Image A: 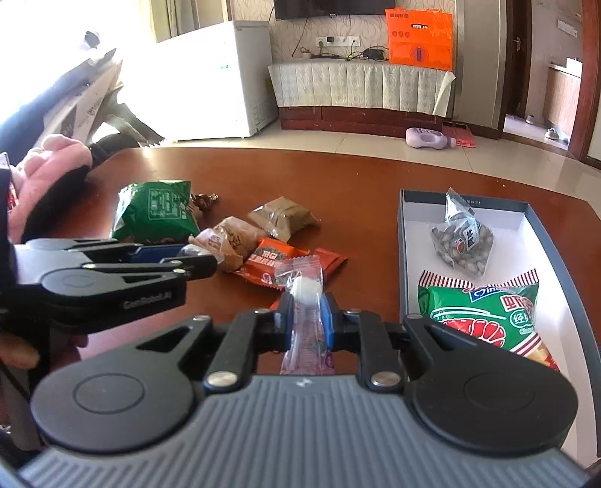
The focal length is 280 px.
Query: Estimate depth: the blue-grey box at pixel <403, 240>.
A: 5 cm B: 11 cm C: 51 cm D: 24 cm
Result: D
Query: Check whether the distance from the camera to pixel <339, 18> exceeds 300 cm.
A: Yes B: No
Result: B
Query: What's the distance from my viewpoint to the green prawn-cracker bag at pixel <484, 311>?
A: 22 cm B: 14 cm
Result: B
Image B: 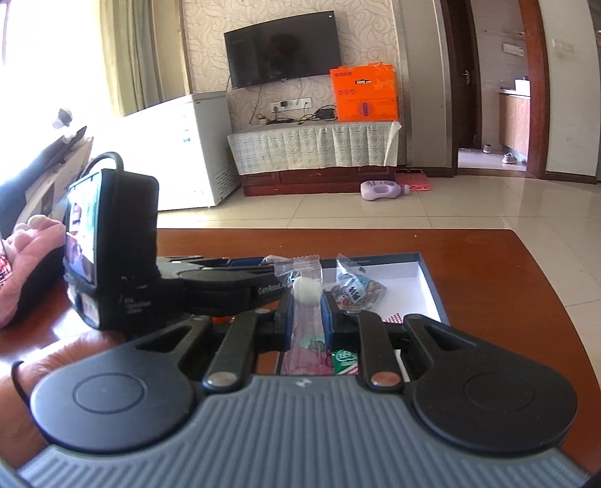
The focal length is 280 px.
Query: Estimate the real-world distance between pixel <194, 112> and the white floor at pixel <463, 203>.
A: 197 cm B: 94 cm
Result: A
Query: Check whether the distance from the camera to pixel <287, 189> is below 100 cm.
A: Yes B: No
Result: B
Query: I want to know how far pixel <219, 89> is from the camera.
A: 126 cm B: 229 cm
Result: B
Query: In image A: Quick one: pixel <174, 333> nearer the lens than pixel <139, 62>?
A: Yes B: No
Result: A
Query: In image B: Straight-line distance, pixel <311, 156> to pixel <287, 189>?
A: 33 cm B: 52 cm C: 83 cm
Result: A
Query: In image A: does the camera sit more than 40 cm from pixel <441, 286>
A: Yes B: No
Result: B
